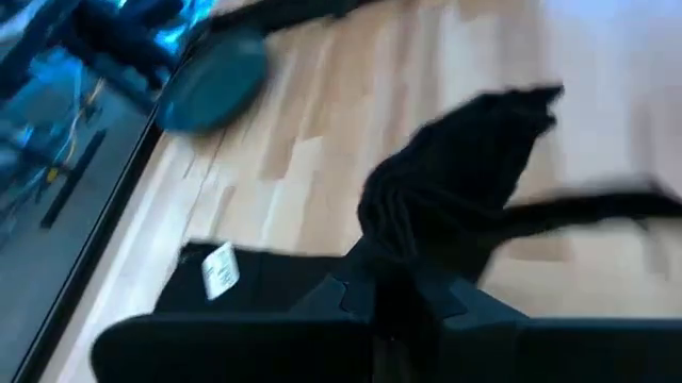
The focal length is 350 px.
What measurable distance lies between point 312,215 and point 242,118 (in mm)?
205

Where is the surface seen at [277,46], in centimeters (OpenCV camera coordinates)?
(-10.0, -22.3, 51.4)

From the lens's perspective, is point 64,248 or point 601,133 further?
point 64,248

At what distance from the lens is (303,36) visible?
500 millimetres

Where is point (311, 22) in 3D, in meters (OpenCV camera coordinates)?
(-0.048, -0.255, 0.508)

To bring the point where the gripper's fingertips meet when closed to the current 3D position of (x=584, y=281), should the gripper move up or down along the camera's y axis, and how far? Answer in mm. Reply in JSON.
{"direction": "down", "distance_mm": 38}

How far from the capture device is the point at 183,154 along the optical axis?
0.482 m

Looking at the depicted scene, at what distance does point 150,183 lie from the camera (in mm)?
485

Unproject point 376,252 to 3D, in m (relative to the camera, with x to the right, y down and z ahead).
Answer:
(0.009, 0.015, 0.092)

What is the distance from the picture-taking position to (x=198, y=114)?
0.501m

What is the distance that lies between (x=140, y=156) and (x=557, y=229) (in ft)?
1.758

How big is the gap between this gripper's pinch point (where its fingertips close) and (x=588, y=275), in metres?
0.192

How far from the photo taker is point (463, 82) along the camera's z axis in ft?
1.123

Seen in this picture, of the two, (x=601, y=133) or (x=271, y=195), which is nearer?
(x=601, y=133)

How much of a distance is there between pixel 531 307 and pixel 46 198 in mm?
2781

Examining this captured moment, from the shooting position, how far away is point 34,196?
87.90 inches

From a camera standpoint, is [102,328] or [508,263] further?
[102,328]

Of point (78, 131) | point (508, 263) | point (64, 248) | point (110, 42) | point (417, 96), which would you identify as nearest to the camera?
point (508, 263)

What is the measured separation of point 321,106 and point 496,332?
0.394 m

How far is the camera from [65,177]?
215.8 centimetres

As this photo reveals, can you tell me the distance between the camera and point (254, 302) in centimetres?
31.7

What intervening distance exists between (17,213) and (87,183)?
66.6cm

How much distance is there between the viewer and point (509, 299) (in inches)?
9.32

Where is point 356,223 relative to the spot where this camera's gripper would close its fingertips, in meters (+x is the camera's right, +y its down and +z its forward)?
(0.001, 0.008, 0.207)

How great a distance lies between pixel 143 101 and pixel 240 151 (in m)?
1.069

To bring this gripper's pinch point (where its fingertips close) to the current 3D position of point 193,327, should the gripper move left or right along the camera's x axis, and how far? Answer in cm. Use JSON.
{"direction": "left", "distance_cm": 2.5}

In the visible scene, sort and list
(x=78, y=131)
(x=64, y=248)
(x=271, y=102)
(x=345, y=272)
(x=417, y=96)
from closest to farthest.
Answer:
(x=345, y=272) → (x=417, y=96) → (x=271, y=102) → (x=64, y=248) → (x=78, y=131)
